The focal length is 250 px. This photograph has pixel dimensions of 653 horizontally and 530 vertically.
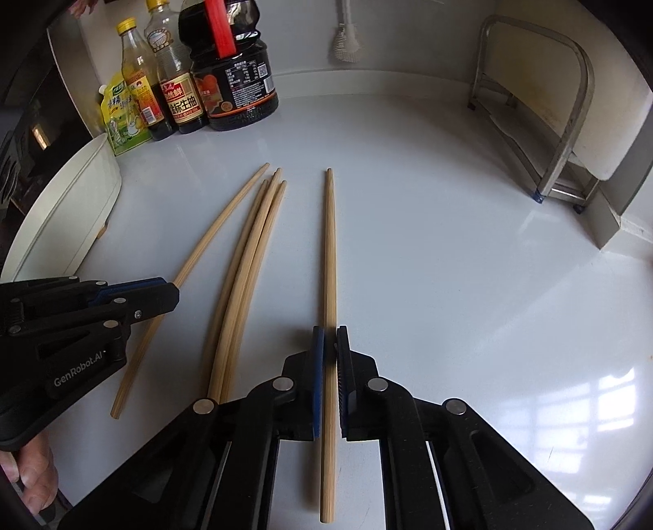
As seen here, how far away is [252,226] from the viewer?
173 millimetres

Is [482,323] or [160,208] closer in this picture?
[482,323]

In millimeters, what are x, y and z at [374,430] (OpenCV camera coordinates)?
(14, 47, 66)

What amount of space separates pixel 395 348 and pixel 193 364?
116 millimetres

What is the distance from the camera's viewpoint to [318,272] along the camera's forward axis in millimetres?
152

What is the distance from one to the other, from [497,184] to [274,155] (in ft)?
0.710

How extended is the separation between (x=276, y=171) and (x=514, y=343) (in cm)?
22.0

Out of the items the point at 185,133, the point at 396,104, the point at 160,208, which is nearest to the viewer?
the point at 160,208

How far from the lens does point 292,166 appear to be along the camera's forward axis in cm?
20.8

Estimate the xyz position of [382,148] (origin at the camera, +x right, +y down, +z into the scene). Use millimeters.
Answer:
(52, -124, 214)

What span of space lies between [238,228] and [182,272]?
0.172 ft

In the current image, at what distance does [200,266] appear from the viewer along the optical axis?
16.3cm

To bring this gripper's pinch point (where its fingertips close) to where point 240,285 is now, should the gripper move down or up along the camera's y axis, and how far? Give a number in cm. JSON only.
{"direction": "up", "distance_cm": 3.2}

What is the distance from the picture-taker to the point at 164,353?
132 mm

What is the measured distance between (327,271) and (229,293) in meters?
0.062

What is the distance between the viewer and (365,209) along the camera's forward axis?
0.174m

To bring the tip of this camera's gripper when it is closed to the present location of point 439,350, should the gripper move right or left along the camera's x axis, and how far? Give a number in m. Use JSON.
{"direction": "right", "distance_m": 0.059}

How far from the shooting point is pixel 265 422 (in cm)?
6.0

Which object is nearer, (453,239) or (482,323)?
(482,323)

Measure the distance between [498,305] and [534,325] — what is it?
3.3cm

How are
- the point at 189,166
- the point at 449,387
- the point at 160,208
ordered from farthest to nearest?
the point at 189,166, the point at 160,208, the point at 449,387

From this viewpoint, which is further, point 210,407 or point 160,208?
point 160,208

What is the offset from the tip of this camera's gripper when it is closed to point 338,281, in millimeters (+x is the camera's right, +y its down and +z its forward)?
(5, -35, 19)

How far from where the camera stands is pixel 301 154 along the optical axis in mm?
217

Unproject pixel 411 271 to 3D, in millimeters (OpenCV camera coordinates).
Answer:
(51, -4, 147)

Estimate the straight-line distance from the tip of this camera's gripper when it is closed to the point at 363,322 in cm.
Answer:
2.3

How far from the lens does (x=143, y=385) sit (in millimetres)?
121
